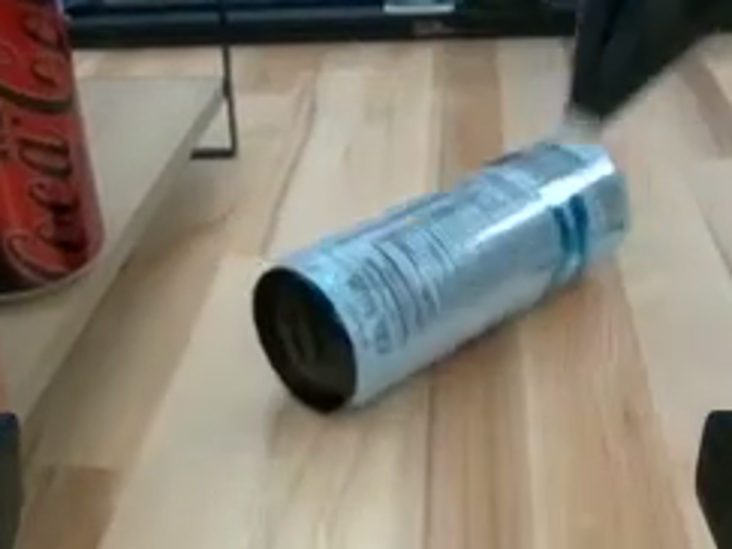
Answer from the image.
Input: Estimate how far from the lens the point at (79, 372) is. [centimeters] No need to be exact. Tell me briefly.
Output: Relative to the camera, the point at (79, 372) sits at a depth of 39 centimeters.
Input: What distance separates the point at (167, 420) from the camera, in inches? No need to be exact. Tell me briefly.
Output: The point at (167, 420) sits 14 inches from the camera.
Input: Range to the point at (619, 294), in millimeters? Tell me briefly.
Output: Measured from the camera, the point at (619, 294) is 433 millimeters away.
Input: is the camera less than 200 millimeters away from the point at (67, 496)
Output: Nope.
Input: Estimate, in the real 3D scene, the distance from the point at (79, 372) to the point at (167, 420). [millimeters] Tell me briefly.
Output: The straight-line distance between the point at (79, 372) and the point at (167, 420) is 51 millimeters.
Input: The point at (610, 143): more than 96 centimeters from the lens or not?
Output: Nope.
